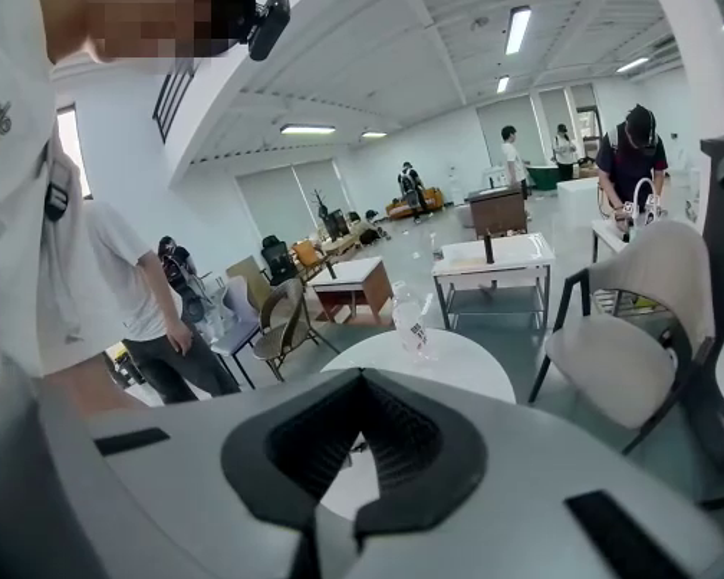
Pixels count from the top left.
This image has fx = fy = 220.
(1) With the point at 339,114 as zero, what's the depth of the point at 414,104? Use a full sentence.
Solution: From the camera, the point at 414,104 is more distant than the point at 339,114 by 0.51 m.
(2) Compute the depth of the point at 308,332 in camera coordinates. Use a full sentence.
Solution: The z-distance from the camera to the point at 308,332 is 1.46 m.
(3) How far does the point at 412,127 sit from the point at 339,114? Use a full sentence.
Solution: The point at 339,114 and the point at 412,127 are 2.55 m apart.
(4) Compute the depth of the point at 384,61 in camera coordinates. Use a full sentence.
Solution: From the viewpoint of this photo, the point at 384,61 is 1.88 m away.
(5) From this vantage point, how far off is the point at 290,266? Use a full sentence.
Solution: The estimated depth of the point at 290,266 from the camera is 4.22 m.
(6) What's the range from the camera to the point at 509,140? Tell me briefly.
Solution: The point at 509,140 is at a depth of 2.48 m.
